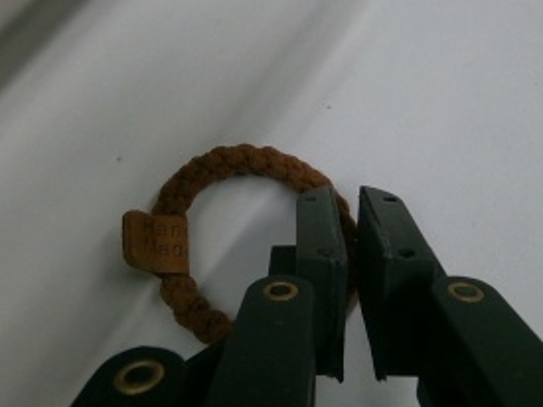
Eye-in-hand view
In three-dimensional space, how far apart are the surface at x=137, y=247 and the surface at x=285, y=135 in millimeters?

~51 millimeters

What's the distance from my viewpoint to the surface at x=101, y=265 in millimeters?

I'd estimate 116 millimeters.

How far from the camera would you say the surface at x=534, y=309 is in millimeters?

112 millimeters, roughly.

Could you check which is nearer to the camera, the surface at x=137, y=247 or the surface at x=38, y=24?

The surface at x=137, y=247 is closer to the camera.

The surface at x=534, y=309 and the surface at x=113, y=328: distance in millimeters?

roughly 112 millimeters

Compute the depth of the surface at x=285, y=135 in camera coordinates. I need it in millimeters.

Maybe 125 millimeters.

